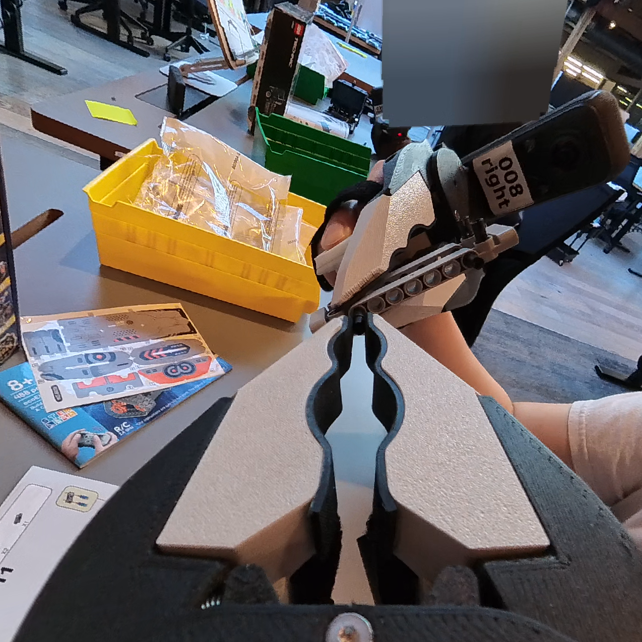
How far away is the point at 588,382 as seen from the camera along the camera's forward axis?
2225 mm

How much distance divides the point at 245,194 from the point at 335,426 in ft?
1.239

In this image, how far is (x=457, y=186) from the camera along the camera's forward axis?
0.244 meters

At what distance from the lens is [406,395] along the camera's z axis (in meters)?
0.093

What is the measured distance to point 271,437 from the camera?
3.33 inches

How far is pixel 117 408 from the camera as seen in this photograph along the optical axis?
40.8cm

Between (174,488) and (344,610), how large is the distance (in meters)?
0.039

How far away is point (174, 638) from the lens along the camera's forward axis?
49mm

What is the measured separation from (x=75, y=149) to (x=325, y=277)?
7.876 feet

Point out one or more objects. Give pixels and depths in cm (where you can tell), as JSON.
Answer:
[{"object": "green bin", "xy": [312, 158]}, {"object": "short black pin", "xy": [358, 319]}, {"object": "sticker sheet", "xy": [114, 349], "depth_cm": 46.3}, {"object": "yellow bin", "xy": [192, 270], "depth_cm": 55.7}, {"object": "booklet", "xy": [103, 422], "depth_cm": 39.0}]

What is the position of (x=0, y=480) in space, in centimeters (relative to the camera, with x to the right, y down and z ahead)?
(-24.5, 12.7, 33.4)

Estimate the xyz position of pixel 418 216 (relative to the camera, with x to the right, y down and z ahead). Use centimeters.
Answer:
(5.0, -5.1, 20.4)

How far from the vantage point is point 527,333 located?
2.442 m

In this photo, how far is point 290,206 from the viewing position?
2.264 ft
